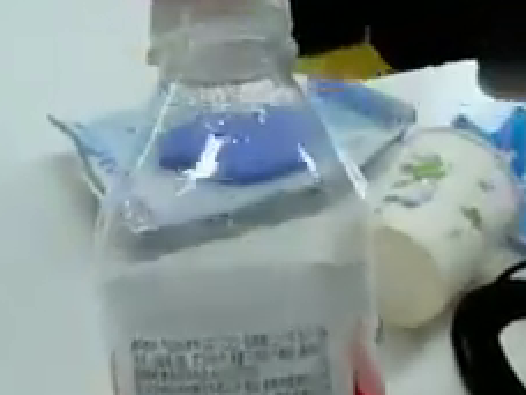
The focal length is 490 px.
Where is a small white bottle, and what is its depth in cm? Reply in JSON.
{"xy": [234, 241], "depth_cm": 8.1}
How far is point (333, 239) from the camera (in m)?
0.084
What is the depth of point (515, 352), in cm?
20.7
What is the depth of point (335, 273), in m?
0.083
